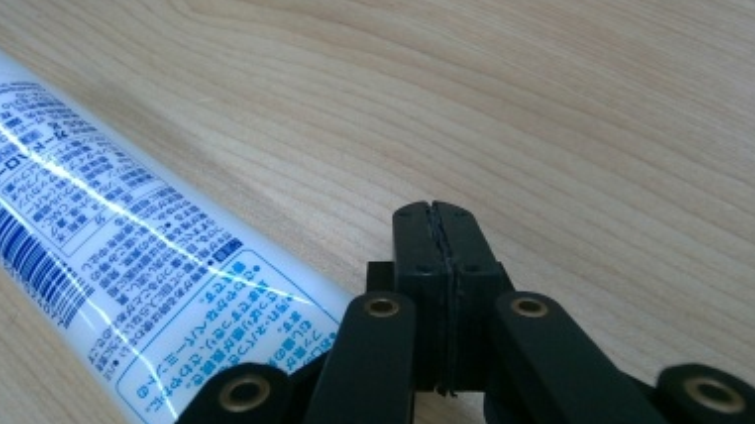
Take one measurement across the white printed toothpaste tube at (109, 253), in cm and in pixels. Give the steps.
Actual size ≈ 4.3 cm
Edge pixels: (57, 328), (167, 171)
Apparent size = √((167 - 57)² + (328 - 171)²) = 192 px
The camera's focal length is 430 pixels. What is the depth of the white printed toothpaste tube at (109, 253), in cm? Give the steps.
Distance = focal length × actual size / apparent size = 430 × 4.3 / 192 = 9.6 cm
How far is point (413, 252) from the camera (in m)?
0.082
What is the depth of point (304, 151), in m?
0.140
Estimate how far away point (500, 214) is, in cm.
12.8
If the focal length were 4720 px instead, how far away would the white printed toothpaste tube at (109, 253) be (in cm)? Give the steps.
Distance = focal length × actual size / apparent size = 4720 × 4.3 / 192 = 105.7 cm
